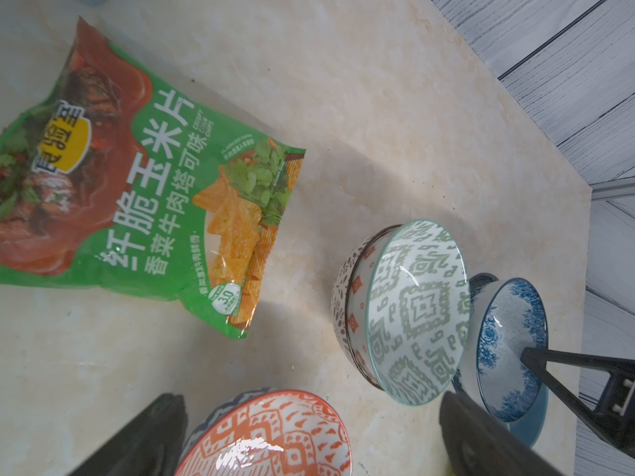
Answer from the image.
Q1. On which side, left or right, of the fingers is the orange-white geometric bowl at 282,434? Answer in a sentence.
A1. To bring the tool in line with the orange-white geometric bowl at 282,434, nudge it left.

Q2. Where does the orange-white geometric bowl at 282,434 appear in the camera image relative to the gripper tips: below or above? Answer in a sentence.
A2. In the camera image, the orange-white geometric bowl at 282,434 is below the gripper tips.

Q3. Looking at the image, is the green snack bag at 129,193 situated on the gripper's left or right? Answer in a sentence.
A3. Compared with the jaws, the green snack bag at 129,193 is off to the left.

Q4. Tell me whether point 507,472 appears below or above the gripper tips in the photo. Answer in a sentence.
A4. Point 507,472 appears below the gripper tips in the photo.

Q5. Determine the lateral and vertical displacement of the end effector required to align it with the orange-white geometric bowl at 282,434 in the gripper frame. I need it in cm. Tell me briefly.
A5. It's 1.5 cm left and 11.7 cm down.

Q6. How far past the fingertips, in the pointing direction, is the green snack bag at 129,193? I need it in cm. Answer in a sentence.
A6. Looking down the gripper's axis, the fingertips are behind the green snack bag at 129,193 by 6.6 cm.

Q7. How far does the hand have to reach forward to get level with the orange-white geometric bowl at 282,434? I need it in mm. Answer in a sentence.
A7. Moving straight along its axis, the tool tip reaches the level of the orange-white geometric bowl at 282,434 after 57 mm.

